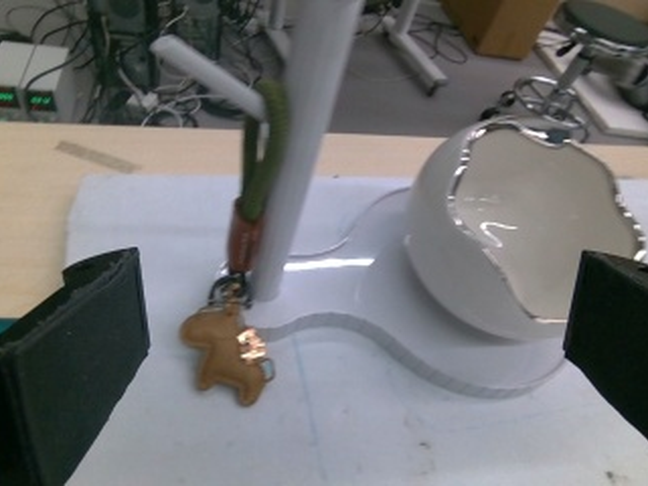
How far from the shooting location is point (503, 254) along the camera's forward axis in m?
0.319

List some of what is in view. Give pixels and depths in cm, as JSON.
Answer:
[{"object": "white stand", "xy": [308, 142], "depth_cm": 17.4}, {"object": "brown keychain", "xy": [227, 351], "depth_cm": 23.8}, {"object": "egg-shaped bowl", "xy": [515, 237], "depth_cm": 31.4}]

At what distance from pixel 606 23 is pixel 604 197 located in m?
1.511

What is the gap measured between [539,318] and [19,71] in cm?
133.2

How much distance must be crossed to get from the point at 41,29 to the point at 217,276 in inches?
67.89

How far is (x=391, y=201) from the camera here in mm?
345

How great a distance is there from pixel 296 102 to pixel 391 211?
0.621 feet

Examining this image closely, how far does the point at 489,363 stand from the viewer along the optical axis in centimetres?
27.3

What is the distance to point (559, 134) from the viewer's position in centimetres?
26.5

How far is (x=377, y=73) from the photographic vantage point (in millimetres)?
1818

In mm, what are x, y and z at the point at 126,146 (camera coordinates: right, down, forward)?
(-165, -80, 361)

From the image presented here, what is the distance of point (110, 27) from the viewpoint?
4.061 ft

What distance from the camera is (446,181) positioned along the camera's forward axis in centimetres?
23.7

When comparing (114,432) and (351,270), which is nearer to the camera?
(114,432)

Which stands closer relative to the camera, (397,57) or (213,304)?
(213,304)

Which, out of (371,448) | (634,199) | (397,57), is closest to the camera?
(371,448)

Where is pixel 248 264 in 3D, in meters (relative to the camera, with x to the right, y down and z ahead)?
(-0.039, 0.011, 0.223)

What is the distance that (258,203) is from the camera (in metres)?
0.197
